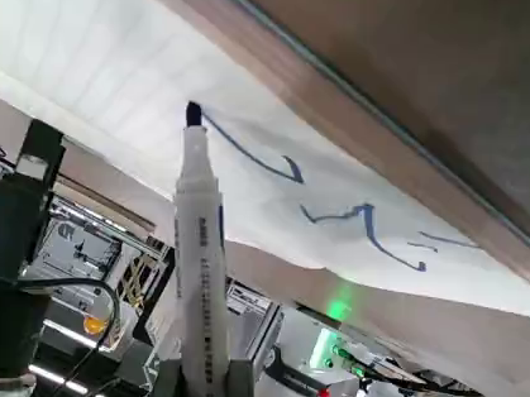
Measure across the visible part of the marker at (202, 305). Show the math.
Actual size ~ 1.3 cm
Endpoints: (180, 306), (226, 304)
Size in pixels = sqrt((226 - 180)**2 + (306 - 304)**2) = 46 px
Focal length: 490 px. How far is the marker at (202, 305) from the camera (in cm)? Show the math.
Depth = focal length * actual size / size in pixels = 490 * 1.3 / 46 = 13.8 cm
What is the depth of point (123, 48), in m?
0.124
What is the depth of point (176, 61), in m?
0.117
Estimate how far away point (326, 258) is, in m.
0.249
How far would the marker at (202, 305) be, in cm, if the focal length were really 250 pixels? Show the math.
Depth = focal length * actual size / size in pixels = 250 * 1.3 / 46 = 7.1 cm
